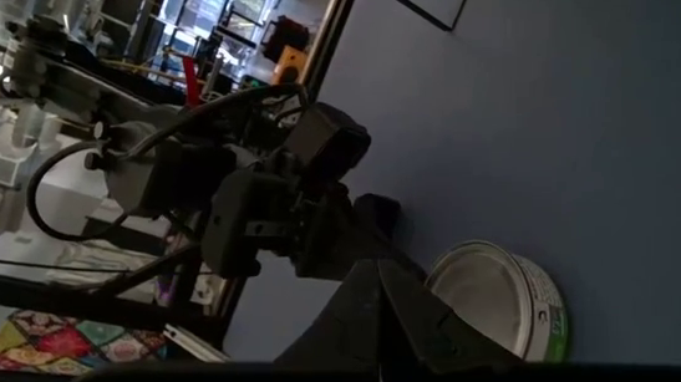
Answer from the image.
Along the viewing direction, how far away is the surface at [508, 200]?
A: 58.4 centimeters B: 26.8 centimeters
B

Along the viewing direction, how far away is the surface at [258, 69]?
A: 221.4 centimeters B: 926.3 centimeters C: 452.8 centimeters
C

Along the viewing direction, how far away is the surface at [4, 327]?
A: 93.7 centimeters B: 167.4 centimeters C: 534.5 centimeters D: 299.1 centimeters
D

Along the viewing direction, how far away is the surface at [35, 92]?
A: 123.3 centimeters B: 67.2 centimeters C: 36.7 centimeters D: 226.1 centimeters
C

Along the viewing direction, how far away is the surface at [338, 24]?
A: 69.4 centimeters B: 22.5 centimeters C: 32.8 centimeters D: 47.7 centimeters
A

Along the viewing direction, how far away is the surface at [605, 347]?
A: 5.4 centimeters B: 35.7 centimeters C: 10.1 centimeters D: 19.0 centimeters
D

